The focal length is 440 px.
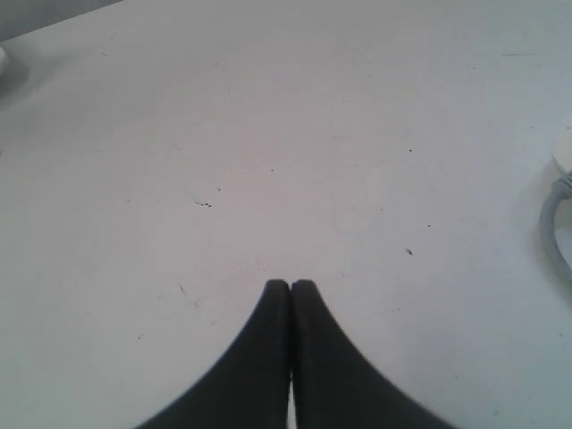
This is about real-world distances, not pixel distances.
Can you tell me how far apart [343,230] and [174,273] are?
0.100 metres

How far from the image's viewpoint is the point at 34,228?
31.3 centimetres

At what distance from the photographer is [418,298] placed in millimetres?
210

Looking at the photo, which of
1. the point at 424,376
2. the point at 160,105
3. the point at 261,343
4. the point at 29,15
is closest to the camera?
the point at 261,343

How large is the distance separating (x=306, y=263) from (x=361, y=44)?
22.8 cm

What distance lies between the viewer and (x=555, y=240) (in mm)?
212

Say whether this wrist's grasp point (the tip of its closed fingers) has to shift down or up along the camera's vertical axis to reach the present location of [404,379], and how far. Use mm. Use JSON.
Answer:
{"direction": "down", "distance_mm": 45}

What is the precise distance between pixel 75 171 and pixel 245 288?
197mm

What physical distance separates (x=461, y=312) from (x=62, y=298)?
22.1 cm

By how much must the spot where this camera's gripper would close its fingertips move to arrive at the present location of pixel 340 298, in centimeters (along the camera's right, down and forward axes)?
(2.6, 2.0, 9.9)

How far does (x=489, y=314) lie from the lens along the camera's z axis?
198 mm

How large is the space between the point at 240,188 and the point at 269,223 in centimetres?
4.1

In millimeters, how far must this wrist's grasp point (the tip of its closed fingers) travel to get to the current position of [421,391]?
95

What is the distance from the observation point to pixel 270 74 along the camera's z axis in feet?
1.263

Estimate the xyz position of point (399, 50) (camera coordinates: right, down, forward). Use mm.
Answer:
(94, -118, 361)

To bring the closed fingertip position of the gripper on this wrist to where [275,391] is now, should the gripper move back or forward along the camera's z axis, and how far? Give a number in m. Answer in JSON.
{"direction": "back", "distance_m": 0.050}

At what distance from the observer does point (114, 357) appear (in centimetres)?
22.7

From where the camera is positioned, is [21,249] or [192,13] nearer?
[21,249]

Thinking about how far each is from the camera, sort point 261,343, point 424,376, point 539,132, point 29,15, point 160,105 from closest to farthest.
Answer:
point 261,343
point 424,376
point 539,132
point 160,105
point 29,15

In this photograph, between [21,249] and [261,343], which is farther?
[21,249]

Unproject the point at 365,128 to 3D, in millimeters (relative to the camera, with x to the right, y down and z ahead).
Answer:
(56, -46, 305)

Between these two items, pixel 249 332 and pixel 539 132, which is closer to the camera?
pixel 249 332

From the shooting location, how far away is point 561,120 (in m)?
0.266

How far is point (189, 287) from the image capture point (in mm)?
246

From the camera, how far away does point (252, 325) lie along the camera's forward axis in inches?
3.60

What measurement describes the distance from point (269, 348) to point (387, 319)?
13.6 centimetres

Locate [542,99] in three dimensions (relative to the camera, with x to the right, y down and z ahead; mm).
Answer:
(163, -60, 281)
